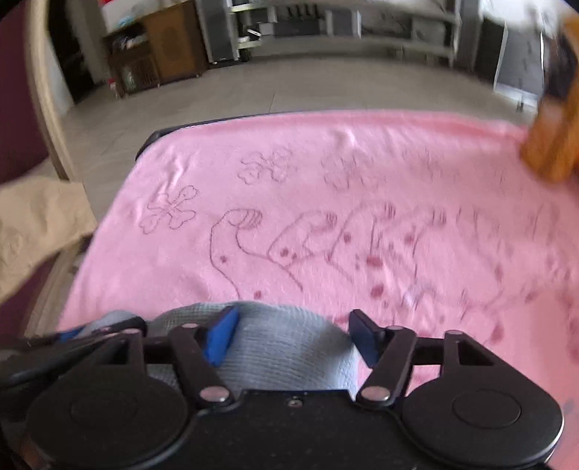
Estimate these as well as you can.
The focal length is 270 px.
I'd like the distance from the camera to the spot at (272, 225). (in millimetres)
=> Around 248 mm
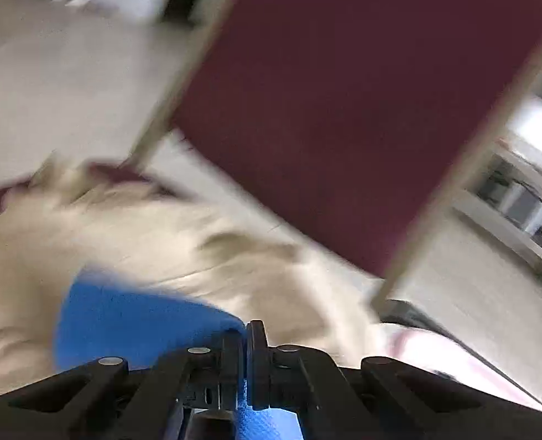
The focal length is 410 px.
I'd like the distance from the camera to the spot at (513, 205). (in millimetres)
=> Around 1972 mm
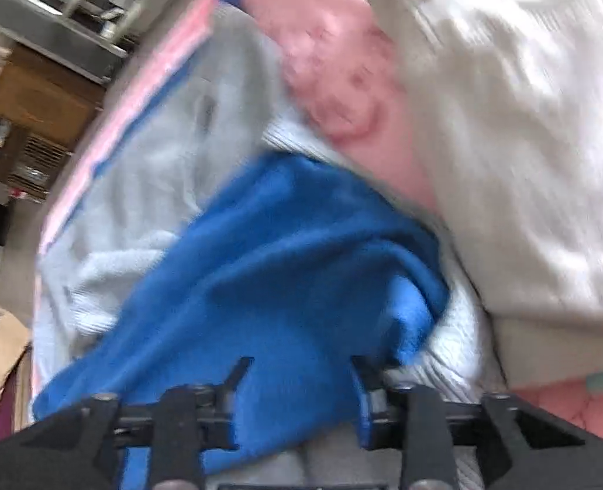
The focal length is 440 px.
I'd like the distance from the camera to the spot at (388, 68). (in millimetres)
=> Around 230 mm
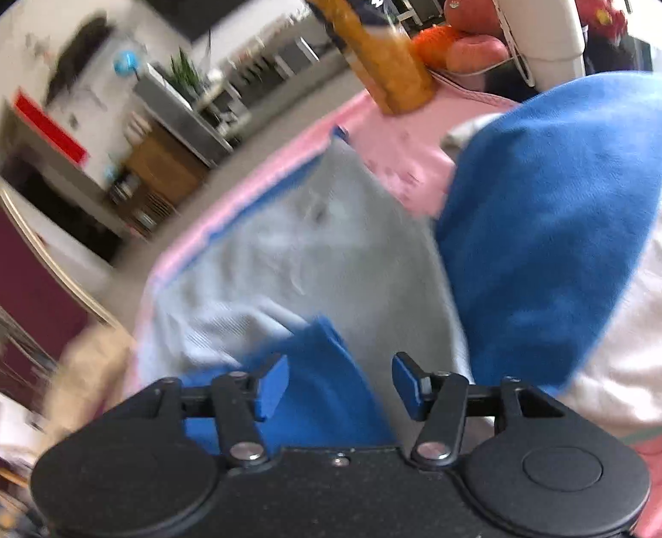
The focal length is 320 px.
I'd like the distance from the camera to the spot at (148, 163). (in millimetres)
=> Around 1957 mm
